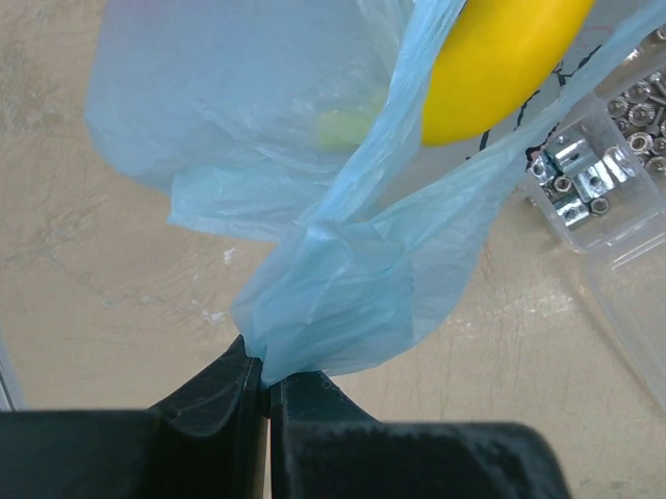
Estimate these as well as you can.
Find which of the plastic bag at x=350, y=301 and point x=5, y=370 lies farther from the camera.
Point x=5, y=370.
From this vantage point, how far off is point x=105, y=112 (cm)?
30.3 centimeters.
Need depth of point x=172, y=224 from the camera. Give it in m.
0.317 meters.
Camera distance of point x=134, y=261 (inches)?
12.9 inches.
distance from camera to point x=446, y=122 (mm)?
142 millimeters.
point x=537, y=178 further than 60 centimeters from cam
Nope.
